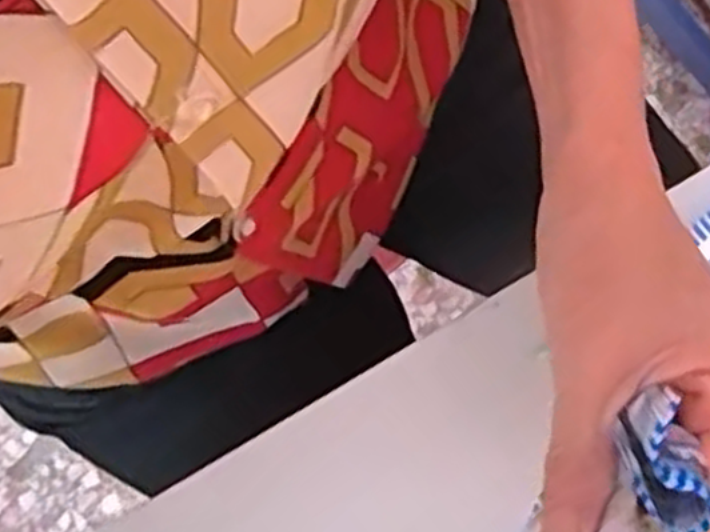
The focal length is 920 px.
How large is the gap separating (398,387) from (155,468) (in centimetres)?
25.9

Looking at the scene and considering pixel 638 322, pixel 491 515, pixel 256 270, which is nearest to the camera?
pixel 638 322

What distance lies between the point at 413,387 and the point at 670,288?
0.162 metres

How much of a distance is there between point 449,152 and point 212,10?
356 millimetres

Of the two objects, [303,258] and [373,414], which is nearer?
[373,414]

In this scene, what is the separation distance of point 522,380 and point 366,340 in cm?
25.6

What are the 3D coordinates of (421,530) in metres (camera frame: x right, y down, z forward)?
(0.030, 0.106, 0.394)

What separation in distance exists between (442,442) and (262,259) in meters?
0.108

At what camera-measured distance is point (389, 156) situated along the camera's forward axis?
0.470 m

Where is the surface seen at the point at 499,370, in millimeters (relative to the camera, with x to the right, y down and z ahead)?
(61, 43, 382)

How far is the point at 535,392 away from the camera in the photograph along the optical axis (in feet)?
1.224

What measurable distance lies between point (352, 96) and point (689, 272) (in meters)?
0.191

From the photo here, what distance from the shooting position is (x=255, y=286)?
45.5cm

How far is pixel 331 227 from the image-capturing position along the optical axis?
0.457 m

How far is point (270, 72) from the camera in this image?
11.30 inches

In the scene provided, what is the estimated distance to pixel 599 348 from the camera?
261 millimetres

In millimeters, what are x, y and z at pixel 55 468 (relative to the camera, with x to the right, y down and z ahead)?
(-301, 212, 1156)

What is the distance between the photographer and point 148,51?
254 mm

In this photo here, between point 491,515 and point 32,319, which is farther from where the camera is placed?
point 32,319

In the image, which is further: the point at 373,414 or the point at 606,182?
the point at 373,414

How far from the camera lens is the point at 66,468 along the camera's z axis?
1.151m

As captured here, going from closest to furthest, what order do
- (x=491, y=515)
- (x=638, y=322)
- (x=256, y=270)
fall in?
(x=638, y=322)
(x=491, y=515)
(x=256, y=270)

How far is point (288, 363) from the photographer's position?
63.0cm
